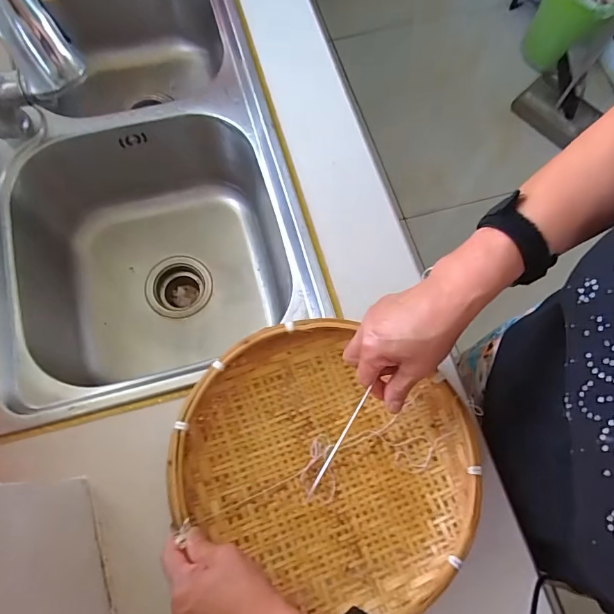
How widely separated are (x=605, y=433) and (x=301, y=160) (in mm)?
467

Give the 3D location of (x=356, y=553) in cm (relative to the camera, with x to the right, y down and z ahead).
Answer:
(4.8, 24.4, 41.1)

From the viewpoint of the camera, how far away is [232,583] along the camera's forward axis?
32.5cm

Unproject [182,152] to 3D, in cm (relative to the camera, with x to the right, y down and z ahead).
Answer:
(-20.0, -24.1, 70.9)

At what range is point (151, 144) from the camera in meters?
0.68

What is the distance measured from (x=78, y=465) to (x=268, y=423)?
20.6 centimetres

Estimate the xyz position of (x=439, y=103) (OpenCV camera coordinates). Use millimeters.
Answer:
(499, -766, 1746)

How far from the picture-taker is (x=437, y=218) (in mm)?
1421

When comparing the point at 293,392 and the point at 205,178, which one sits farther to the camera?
the point at 205,178

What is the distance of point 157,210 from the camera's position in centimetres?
76.1

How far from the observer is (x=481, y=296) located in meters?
0.35

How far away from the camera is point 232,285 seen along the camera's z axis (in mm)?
748

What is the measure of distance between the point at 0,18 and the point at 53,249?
431mm

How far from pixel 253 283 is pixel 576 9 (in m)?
1.52

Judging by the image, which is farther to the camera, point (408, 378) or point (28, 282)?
point (28, 282)

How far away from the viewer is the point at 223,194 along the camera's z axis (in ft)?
2.53

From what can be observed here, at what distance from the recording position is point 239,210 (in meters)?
0.77

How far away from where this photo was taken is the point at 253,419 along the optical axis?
1.519 feet

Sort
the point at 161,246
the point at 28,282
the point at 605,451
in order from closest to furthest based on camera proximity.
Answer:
1. the point at 605,451
2. the point at 28,282
3. the point at 161,246

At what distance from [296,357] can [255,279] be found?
29.6 cm

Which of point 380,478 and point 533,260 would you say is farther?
point 380,478

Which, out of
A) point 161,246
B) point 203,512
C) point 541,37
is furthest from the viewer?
point 541,37

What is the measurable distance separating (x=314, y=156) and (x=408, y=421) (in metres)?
0.36
